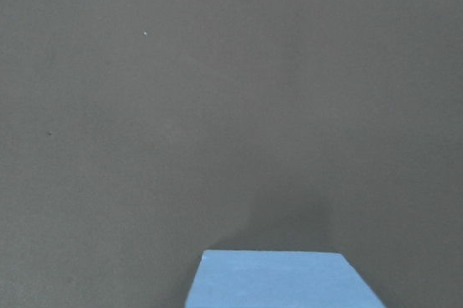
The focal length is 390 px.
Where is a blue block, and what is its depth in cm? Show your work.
Position in the image: (247, 294)
Endpoints: (189, 294), (374, 294)
Apparent size = 374 - 189 = 185 px
True size ≈ 5.9 cm
Distance from the camera = focal length · true size / apparent size = 390 · 5.9 / 185 = 12.4 cm
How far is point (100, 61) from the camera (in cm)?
18.6
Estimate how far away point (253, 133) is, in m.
0.182
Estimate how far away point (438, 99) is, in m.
0.179
